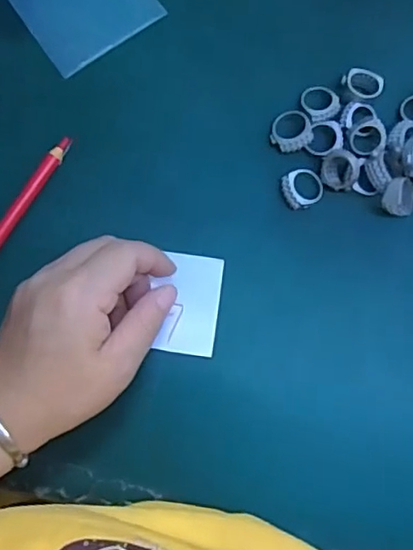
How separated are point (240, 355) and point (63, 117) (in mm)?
181

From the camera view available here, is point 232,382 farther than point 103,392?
Yes

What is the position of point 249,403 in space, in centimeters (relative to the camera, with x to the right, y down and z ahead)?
(2.4, 7.2, 33.5)

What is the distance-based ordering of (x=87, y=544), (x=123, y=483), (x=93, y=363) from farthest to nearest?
(x=123, y=483), (x=93, y=363), (x=87, y=544)

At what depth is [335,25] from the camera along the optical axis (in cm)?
36.6

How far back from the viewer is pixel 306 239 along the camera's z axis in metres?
0.343

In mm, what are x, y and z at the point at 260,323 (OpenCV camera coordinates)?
(31, 28, 339)

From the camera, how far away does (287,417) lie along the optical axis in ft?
1.102

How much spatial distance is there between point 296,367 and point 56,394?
14.0 centimetres

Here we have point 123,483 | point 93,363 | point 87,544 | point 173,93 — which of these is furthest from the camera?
point 173,93

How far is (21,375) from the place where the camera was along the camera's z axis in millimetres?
271

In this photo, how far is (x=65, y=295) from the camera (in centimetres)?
26.7

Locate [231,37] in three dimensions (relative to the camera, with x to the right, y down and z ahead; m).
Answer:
(0.016, -0.154, 0.363)

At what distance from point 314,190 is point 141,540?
215 millimetres

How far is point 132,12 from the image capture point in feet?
1.174

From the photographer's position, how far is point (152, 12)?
14.10 inches

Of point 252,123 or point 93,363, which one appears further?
point 252,123

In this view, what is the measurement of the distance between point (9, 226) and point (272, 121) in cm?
17.2

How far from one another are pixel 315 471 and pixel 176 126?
0.218m

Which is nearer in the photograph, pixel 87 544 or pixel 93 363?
pixel 87 544

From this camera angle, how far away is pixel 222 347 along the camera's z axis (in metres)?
0.334

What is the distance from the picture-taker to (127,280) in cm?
28.8

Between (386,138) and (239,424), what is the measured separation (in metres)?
0.190
